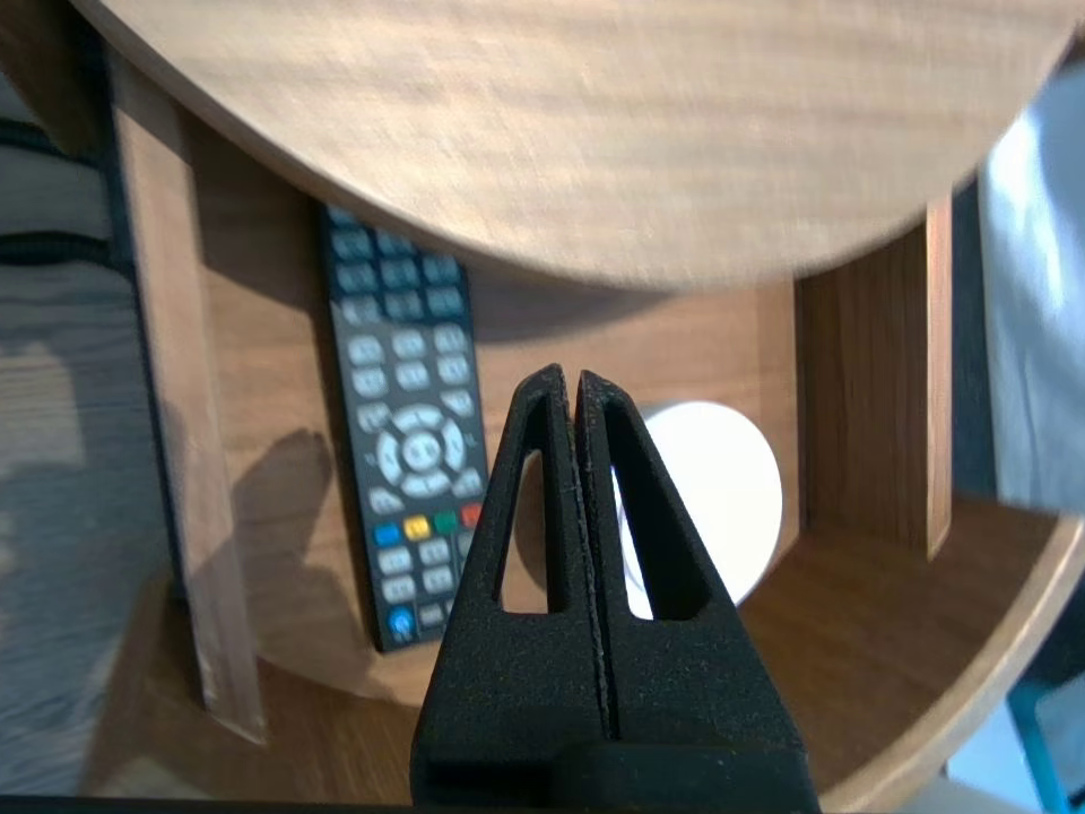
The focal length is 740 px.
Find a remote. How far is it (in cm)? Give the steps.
Pixel: (397, 284)
Edge pixels: (348, 430), (480, 414)
Apparent size = √((480 - 348)² + (430 - 414)²) = 133 px
True size ≈ 4.6 cm
Distance = focal length · true size / apparent size = 740 · 4.6 / 133 = 25.6 cm
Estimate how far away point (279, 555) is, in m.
0.250
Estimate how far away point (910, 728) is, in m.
0.236
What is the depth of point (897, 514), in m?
0.297
